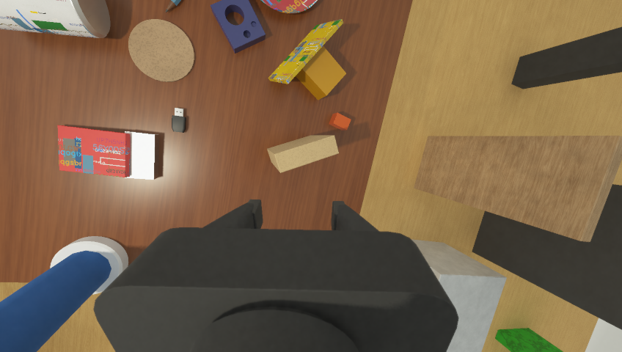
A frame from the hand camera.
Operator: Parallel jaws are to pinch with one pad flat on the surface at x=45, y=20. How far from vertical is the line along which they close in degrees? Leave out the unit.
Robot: 60
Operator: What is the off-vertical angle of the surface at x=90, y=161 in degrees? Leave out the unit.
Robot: 78
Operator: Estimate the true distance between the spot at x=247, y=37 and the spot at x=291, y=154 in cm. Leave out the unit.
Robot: 21.7
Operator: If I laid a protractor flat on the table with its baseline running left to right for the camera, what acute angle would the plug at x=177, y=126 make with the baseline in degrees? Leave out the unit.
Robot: 83
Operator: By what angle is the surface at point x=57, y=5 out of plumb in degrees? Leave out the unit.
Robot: 57
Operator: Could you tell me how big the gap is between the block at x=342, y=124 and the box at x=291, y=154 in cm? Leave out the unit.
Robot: 4.3
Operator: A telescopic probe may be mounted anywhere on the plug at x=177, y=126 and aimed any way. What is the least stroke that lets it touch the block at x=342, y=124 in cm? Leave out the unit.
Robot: 24.3
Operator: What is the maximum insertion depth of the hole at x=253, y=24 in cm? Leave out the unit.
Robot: 0.4
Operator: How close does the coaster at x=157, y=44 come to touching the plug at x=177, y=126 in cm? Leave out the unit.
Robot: 3.9
